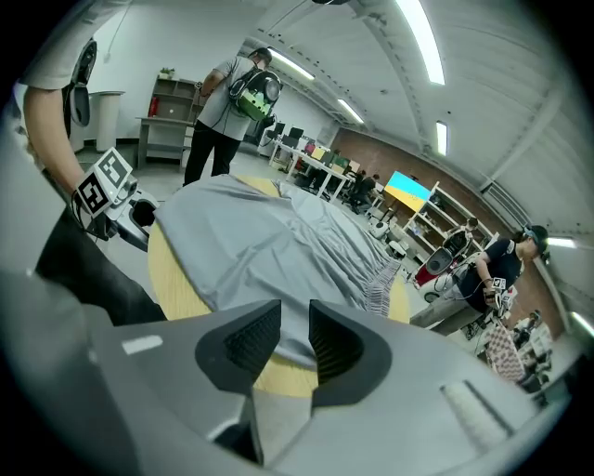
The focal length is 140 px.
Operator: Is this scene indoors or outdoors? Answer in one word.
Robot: Indoors
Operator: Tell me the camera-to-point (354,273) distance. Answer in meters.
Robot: approx. 0.25 m
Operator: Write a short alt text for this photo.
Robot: A gripper's view of a grey garment spread on a light yellow surface, with several people in a large room.
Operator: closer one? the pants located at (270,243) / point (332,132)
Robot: the pants located at (270,243)
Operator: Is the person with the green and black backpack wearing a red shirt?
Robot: No, that person is wearing a grey shirt.
